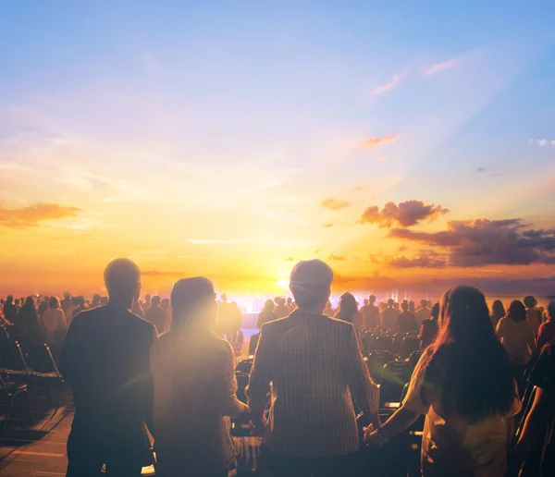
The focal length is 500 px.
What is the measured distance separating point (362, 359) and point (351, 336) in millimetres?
131

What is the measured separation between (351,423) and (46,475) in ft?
15.6

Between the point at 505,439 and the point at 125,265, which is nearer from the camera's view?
the point at 505,439

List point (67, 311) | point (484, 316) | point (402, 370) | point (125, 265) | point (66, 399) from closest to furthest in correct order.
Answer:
point (484, 316) < point (125, 265) < point (402, 370) < point (66, 399) < point (67, 311)

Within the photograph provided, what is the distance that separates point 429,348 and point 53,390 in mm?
10351

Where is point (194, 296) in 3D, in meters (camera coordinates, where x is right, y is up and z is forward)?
(-0.44, -0.31, 2.63)

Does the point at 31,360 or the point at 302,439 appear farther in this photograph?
the point at 31,360

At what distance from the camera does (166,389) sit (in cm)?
264

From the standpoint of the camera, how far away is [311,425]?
242 cm

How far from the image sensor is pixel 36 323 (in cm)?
1097

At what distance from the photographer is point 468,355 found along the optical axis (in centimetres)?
236

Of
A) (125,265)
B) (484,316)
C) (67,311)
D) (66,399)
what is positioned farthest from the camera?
(67,311)

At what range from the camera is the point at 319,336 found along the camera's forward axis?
2.50 m

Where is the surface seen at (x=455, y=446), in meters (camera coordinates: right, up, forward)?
(0.85, -0.99, 2.38)

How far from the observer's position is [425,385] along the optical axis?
2.47 meters

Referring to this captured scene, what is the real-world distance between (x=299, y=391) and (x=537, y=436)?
1.37 m

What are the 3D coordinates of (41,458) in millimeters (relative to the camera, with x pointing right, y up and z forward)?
(-2982, -2784, 6270)

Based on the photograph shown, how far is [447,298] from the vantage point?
2.51m

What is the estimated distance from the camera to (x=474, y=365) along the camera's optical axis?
2.35 meters

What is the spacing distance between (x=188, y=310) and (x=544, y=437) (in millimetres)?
2045

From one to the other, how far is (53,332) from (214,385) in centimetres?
938

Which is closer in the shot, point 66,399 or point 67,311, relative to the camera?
point 66,399

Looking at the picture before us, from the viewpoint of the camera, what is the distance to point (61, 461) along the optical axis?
620 centimetres
